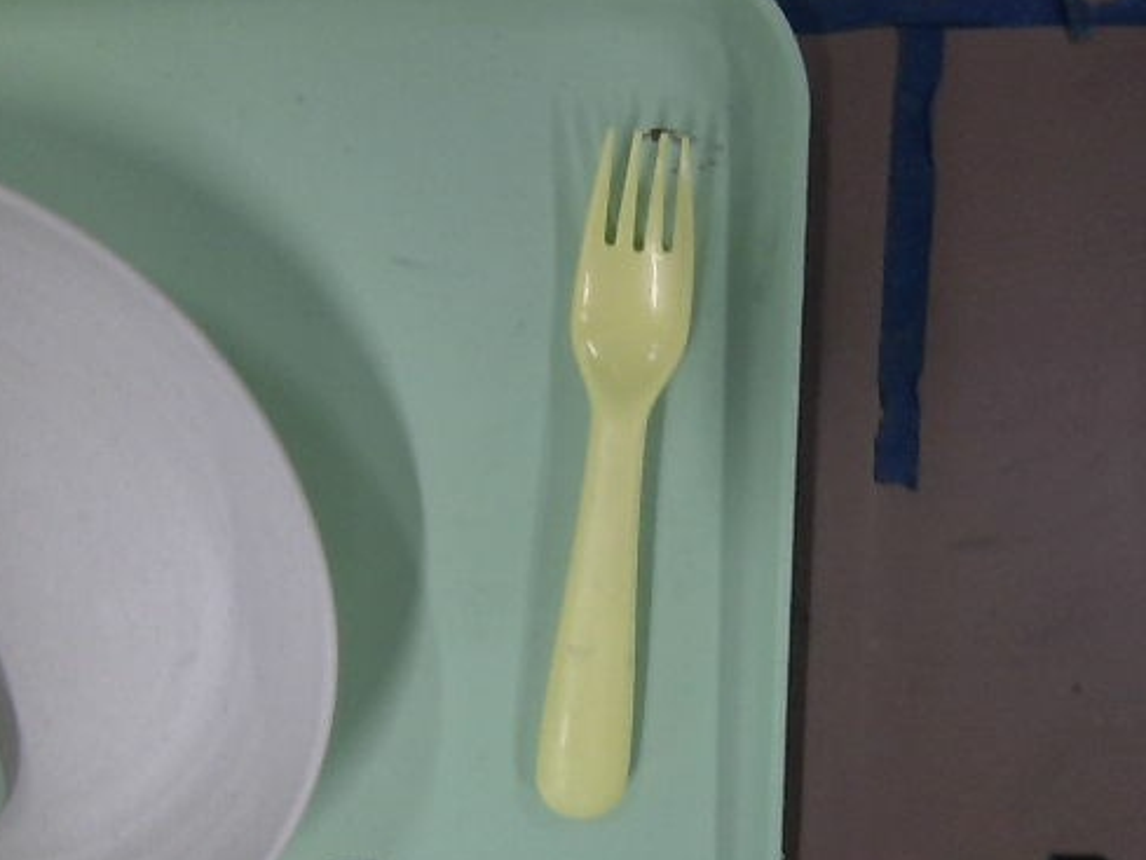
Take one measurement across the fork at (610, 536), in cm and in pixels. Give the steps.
Real size ≈ 15.9 cm
Edge pixels: (585, 815), (647, 131)
Size in pixels = √((647 − 585)² + (815 − 131)²) = 687 px
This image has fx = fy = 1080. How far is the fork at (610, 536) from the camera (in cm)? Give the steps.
Depth = focal length × real size / size in pixels = 1080 × 15.9 / 687 = 25.0 cm
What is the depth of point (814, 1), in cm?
22.3
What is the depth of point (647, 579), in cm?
25.4
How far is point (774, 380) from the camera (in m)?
0.24
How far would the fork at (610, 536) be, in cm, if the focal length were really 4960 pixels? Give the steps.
Depth = focal length × real size / size in pixels = 4960 × 15.9 / 687 = 114.8 cm
